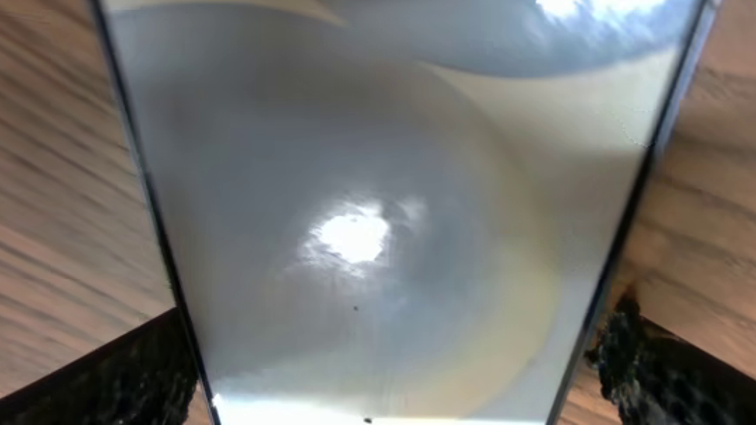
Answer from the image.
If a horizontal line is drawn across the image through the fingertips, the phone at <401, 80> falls above it.
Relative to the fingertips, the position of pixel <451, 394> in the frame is lower.
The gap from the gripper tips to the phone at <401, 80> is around 5.5 cm.
